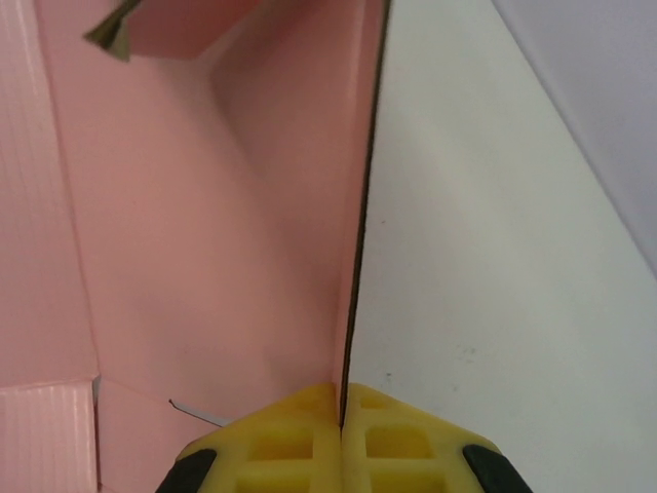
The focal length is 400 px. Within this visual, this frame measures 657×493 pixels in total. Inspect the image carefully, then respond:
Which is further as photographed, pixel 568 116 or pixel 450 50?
pixel 568 116

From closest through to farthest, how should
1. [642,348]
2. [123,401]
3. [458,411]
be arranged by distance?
[123,401] < [458,411] < [642,348]

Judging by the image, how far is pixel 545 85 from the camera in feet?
1.330

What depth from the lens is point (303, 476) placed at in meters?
0.059

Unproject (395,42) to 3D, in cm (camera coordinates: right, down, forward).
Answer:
(4.8, -15.2, 29.7)

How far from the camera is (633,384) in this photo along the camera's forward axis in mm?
354

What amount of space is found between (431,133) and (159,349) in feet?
0.793

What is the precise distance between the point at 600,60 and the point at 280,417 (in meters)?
0.447

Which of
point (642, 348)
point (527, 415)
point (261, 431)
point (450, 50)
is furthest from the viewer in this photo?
point (642, 348)

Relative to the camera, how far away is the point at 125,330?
0.419 ft

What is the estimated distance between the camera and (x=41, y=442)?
11.2 centimetres

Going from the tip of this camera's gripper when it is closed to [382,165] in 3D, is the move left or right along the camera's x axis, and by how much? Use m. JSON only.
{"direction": "right", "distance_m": 0.033}

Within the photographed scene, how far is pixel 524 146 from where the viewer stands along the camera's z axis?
34.8 cm

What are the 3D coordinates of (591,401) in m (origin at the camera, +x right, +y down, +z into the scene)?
(0.211, 0.125, 0.321)

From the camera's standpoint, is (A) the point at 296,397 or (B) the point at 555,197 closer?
(A) the point at 296,397

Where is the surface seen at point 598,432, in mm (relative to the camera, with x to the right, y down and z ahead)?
(214, 149, 317)

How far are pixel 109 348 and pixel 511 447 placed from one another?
26.2 centimetres

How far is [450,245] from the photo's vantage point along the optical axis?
280 millimetres

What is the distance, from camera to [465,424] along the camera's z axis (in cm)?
25.5

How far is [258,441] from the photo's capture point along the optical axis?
0.070 meters

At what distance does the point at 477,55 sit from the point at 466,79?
34 millimetres

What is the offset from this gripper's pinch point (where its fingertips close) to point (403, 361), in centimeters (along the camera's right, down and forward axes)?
(4.3, 3.4, 14.9)

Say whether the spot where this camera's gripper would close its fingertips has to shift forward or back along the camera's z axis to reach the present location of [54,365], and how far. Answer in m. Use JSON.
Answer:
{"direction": "forward", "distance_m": 0.025}

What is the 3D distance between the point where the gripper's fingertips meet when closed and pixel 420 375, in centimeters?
16.8

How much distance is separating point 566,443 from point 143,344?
0.312 m

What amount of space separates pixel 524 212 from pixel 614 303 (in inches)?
5.32
